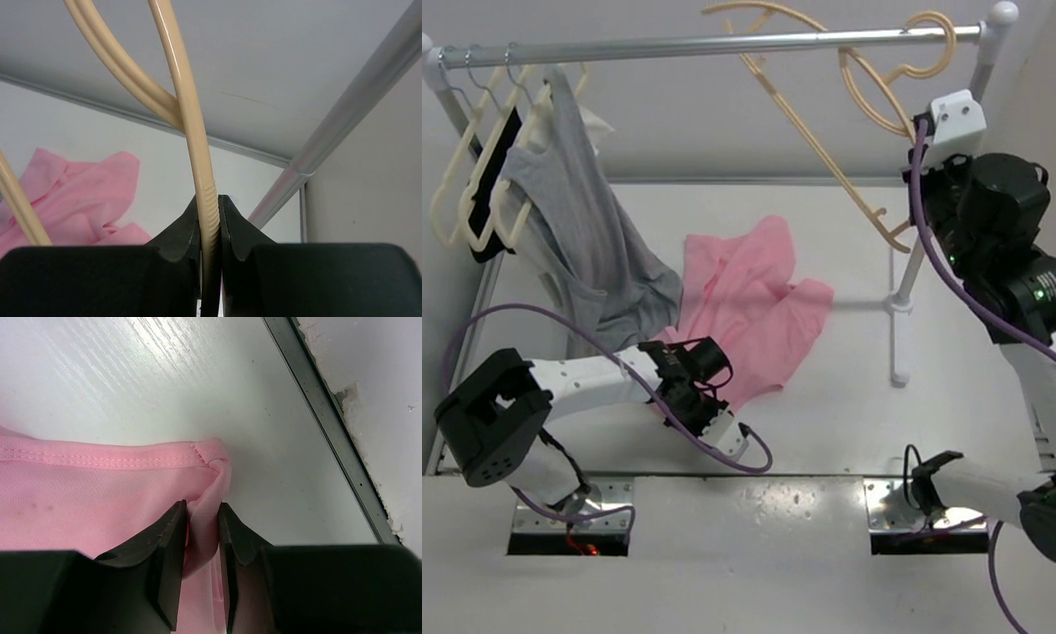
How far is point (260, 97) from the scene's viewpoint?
0.688 m

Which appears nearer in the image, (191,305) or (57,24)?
(191,305)

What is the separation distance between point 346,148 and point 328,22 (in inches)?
11.86

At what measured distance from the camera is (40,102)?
685 mm

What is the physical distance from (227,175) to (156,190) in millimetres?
198

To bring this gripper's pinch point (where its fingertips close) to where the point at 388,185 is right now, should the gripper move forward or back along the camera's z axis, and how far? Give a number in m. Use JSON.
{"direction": "forward", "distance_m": 0.345}

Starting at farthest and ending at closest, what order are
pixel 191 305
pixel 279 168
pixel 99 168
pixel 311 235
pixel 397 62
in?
1. pixel 279 168
2. pixel 311 235
3. pixel 99 168
4. pixel 397 62
5. pixel 191 305

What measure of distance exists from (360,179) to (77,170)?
0.647m

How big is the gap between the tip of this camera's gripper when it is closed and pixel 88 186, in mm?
507

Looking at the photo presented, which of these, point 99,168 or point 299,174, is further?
point 99,168

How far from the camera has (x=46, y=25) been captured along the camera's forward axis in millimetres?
624

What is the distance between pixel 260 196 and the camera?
714mm

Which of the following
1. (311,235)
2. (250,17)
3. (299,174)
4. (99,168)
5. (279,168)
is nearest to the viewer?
(299,174)

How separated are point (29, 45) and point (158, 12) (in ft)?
2.622

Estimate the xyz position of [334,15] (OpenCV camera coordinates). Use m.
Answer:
(0.231, -0.286, 0.502)

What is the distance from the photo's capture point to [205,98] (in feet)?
2.359

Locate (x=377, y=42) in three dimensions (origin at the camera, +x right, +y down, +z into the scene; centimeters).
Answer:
(33.4, -24.6, 52.9)

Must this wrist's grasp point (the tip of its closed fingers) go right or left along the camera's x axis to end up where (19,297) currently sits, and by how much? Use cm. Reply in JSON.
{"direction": "left", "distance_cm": 2.0}

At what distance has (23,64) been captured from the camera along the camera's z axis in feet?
2.386

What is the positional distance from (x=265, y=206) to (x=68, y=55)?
682 mm

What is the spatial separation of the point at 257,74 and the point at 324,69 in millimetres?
157

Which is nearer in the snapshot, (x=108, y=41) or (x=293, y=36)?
(x=108, y=41)

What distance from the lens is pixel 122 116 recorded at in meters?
0.736

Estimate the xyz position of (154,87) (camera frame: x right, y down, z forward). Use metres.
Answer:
(-0.022, -0.027, 0.093)

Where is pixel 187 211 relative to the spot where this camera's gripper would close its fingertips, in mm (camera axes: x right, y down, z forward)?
(-10, 0, -35)

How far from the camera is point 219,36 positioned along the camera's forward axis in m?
0.579

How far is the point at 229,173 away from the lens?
72.9 cm
